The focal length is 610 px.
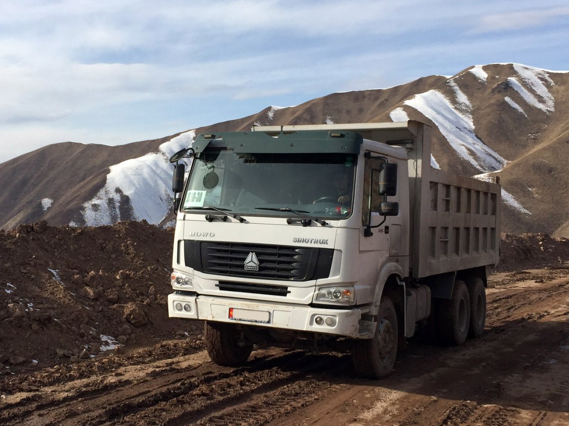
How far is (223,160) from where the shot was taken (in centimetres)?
722

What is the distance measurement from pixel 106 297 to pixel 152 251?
9.21ft

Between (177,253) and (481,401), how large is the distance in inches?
149

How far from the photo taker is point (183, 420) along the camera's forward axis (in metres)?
5.66

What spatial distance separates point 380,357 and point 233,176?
2.81m

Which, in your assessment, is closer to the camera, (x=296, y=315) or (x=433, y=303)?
(x=296, y=315)

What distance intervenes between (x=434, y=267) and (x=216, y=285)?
3.58 meters

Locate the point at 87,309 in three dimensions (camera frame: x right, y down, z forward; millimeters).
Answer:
(-3169, 1556, 9812)

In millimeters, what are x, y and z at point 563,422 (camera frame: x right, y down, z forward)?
(2781, 2099, 6105)

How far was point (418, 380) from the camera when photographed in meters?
7.55

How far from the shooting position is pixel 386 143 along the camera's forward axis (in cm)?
855

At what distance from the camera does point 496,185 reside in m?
12.0

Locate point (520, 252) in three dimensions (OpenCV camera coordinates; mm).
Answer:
(10125, 1679, 26250)

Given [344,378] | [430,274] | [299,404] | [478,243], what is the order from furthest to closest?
[478,243] → [430,274] → [344,378] → [299,404]

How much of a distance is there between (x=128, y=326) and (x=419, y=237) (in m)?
4.86

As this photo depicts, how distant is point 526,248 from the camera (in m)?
27.1

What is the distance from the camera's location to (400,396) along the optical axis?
6754 millimetres

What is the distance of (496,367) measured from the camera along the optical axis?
8.47 meters

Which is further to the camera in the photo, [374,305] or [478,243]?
[478,243]

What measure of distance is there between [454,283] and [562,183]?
178 ft

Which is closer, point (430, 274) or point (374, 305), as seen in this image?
point (374, 305)

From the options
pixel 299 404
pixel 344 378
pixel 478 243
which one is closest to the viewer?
pixel 299 404

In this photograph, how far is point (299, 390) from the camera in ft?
22.3
